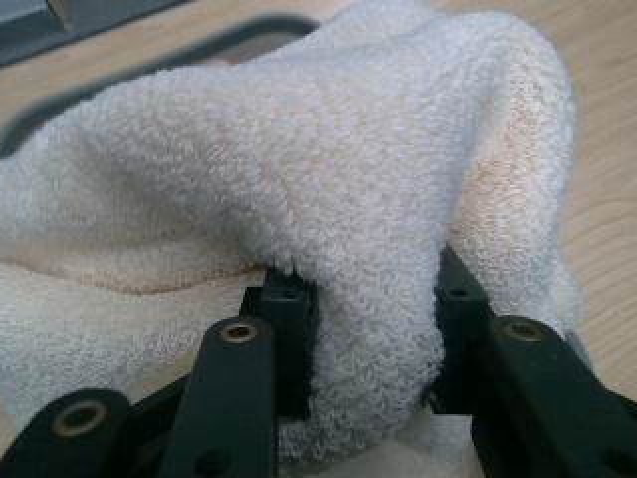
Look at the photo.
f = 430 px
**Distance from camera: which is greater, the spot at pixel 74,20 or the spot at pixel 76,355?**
Of the two, the spot at pixel 74,20 and the spot at pixel 76,355, the farther is the spot at pixel 74,20.

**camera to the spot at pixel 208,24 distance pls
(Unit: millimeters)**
From the lens, the spot at pixel 208,24 is about 380mm away.

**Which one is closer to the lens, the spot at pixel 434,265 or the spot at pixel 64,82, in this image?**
Looking at the spot at pixel 434,265 and the spot at pixel 64,82, what sits nearer the lens is the spot at pixel 434,265.

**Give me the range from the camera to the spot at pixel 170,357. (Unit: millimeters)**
The camera is separated from the spot at pixel 170,357 by 93mm.

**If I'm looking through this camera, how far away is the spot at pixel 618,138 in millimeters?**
The camera is separated from the spot at pixel 618,138 by 327mm.

